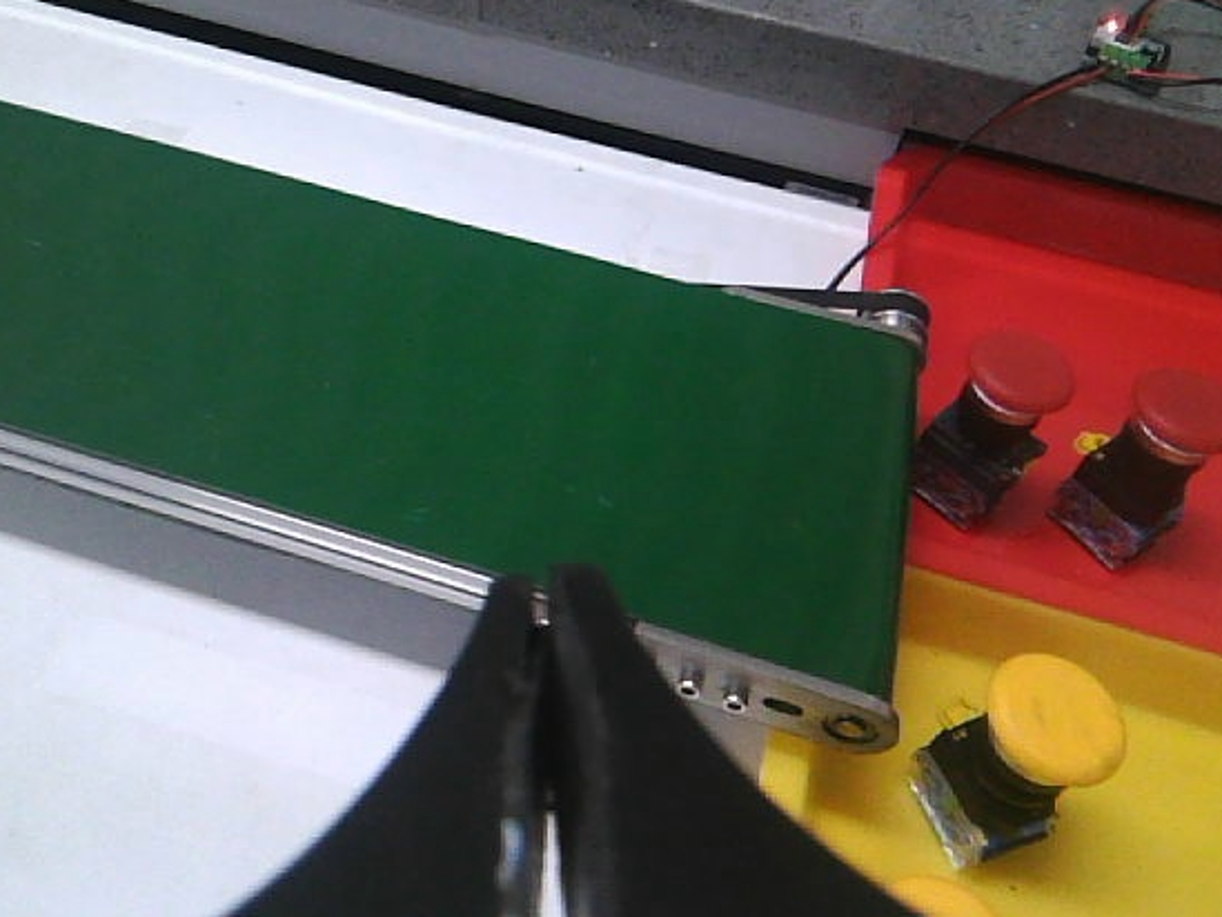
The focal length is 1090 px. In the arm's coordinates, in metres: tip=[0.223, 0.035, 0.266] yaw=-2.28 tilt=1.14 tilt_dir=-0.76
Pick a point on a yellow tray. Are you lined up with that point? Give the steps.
Yellow tray: at (1158, 840)
Spot straight below the gripper: below the picture
Offset right in the picture ≈ 0.217 m
Offset up in the picture ≈ 0.082 m
Picture right, in the arm's axes = (cos(yaw), sin(yaw)) = (cos(-2.28), sin(-2.28)) = (-0.651, -0.759)
Picture up, in the arm's axes = (-sin(yaw), cos(yaw)) = (0.759, -0.651)
Move = offset right × picture right + offset up × picture up = 0.217 × (-0.651, -0.759) + 0.082 × (0.759, -0.651) = (-0.079, -0.218) m
Goal = tip + move = (0.223, 0.035) + (-0.079, -0.218) = (0.144, -0.183) m
Length of the move = √((-0.079)² + (-0.218)²) = 0.232 m
Lined up (within 0.02 m)? 0.232 ≥ 0.02, so no
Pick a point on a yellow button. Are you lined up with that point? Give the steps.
Yellow button: at (1060, 731)
Spot straight below the gripper: below the picture
Offset right in the picture ≈ 0.153 m
Offset up in the picture ≈ 0.081 m
Picture right, in the arm's axes = (cos(yaw), sin(yaw)) = (cos(-2.28), sin(-2.28)) = (-0.651, -0.759)
Picture up, in the arm's axes = (-sin(yaw), cos(yaw)) = (0.759, -0.651)
Move = offset right × picture right + offset up × picture up = 0.153 × (-0.651, -0.759) + 0.081 × (0.759, -0.651) = (-0.038, -0.169) m
Goal = tip + move = (0.223, 0.035) + (-0.038, -0.169) = (0.185, -0.134) m
Length of the move = √((-0.038)² + (-0.169)²) = 0.173 m
Lined up (within 0.02 m)? 0.173 ≥ 0.02, so no
